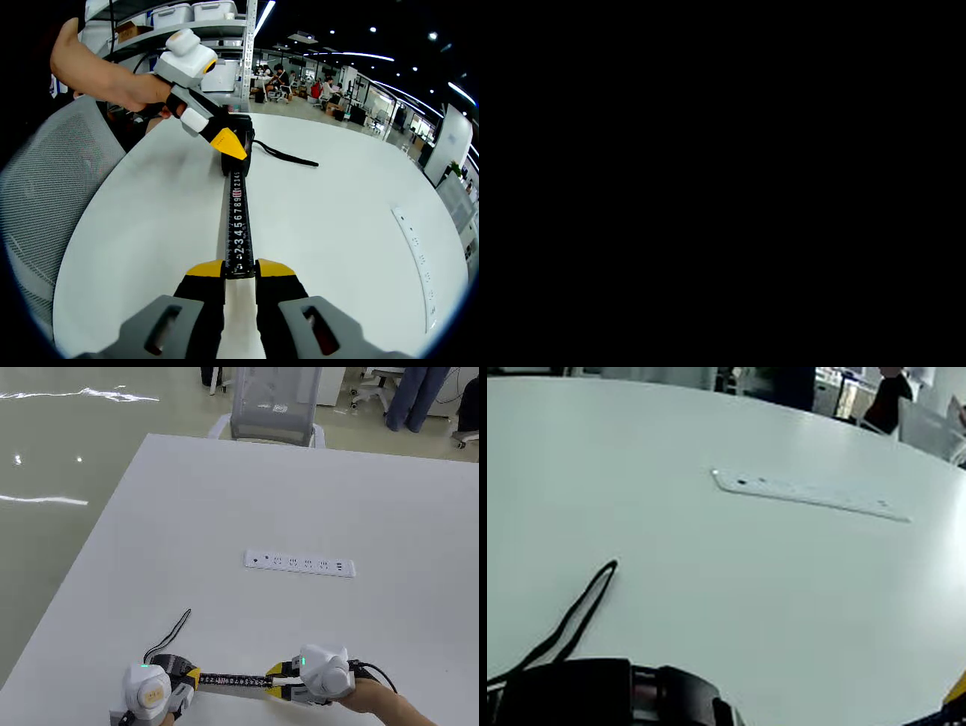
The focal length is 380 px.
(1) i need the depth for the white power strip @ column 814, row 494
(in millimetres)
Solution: approximately 474 millimeters
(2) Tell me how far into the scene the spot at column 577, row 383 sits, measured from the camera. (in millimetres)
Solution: approximately 755 millimeters
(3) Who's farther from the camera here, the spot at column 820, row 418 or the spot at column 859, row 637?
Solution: the spot at column 820, row 418
